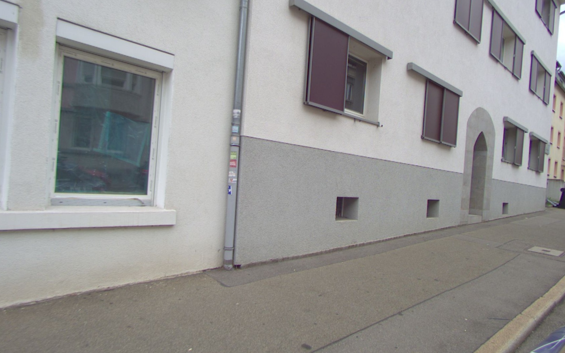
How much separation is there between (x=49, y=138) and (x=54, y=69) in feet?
2.23

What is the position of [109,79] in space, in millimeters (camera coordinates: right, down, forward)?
(-1855, -998, 3643)

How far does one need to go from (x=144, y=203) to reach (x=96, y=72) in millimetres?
1439

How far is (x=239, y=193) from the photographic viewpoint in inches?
177

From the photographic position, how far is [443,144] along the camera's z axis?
873cm

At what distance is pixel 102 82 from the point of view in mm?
3590

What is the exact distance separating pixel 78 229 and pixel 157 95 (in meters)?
1.65

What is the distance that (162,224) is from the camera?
392 cm

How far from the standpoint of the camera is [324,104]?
5377 millimetres

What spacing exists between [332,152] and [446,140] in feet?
13.6

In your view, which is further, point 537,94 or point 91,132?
point 537,94

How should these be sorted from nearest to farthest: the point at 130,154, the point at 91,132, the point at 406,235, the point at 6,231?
the point at 6,231 → the point at 91,132 → the point at 130,154 → the point at 406,235

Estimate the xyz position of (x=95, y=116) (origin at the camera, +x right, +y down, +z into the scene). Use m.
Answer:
(-1.98, -0.62, 3.60)

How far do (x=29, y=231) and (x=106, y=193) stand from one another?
2.67 ft

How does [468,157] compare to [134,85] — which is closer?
[134,85]

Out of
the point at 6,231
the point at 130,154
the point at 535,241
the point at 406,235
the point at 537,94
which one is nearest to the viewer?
the point at 6,231

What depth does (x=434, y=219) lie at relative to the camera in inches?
334

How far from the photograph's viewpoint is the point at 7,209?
115 inches

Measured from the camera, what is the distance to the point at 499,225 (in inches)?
400

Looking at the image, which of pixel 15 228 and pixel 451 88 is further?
pixel 451 88

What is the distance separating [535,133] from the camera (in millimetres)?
14511

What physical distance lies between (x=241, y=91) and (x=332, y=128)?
1.89 meters

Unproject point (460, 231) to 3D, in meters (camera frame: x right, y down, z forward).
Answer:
(4.21, 1.25, 8.67)
